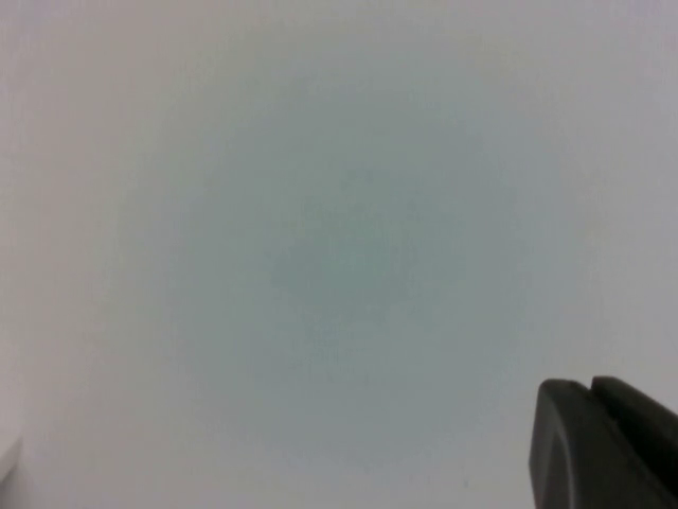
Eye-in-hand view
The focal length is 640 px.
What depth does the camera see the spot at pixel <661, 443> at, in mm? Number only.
88
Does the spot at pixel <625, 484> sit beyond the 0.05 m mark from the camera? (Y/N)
Y.
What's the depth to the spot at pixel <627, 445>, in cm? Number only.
8.8
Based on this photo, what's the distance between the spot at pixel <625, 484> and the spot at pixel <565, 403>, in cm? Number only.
2.4
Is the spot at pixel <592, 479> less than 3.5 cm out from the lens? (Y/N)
N.
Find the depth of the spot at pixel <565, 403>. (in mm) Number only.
101
